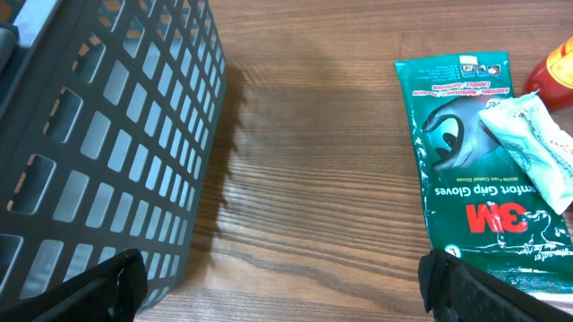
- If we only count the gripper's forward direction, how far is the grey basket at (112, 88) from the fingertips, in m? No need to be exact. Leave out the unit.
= 0.11
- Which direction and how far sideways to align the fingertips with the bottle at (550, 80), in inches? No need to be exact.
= right by 11
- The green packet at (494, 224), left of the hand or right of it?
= right
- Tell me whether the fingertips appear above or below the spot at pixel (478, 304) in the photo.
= above
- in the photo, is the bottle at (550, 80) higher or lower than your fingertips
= higher
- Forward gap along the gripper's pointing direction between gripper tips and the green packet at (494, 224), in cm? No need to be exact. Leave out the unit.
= 17
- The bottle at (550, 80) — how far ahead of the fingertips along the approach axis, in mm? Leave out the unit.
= 253
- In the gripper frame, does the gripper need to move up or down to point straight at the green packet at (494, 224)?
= down
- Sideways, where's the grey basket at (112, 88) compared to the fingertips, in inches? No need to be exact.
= left by 4
